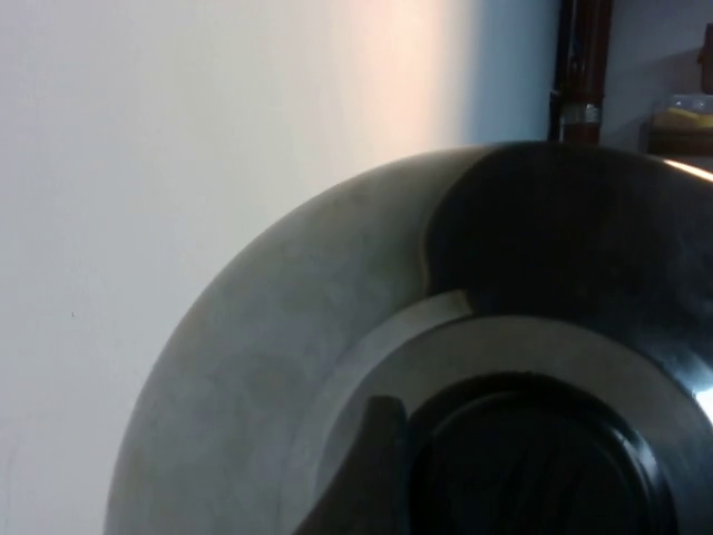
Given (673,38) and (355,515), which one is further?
(673,38)

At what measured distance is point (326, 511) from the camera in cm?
7.5

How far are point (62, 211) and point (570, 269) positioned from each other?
40.9 centimetres

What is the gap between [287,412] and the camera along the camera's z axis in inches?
5.05

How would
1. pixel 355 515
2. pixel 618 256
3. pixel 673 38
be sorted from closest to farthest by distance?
pixel 355 515, pixel 618 256, pixel 673 38

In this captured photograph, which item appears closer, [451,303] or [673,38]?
[451,303]

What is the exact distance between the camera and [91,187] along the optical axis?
0.466 meters

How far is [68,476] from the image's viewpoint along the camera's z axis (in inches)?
19.55

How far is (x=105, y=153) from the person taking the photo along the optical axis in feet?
1.510

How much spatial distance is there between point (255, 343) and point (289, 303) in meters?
0.010

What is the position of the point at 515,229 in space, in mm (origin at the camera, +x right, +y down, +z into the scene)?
(30, -9, 126)

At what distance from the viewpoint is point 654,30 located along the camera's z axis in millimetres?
1602

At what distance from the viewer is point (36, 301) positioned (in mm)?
452

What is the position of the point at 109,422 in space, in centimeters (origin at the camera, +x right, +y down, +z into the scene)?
(-18.6, 11.3, 52.0)

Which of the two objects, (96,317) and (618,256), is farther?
(96,317)

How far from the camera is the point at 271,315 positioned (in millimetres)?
135

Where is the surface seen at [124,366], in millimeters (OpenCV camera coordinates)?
(-176, 69, 523)

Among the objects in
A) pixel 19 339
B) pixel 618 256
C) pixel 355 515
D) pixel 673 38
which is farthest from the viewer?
pixel 673 38

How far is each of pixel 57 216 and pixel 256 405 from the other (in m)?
0.373

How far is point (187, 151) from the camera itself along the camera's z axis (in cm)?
51.2

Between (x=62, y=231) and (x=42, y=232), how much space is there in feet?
0.047

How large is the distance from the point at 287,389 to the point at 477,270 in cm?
4.3

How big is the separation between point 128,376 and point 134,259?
9.3cm
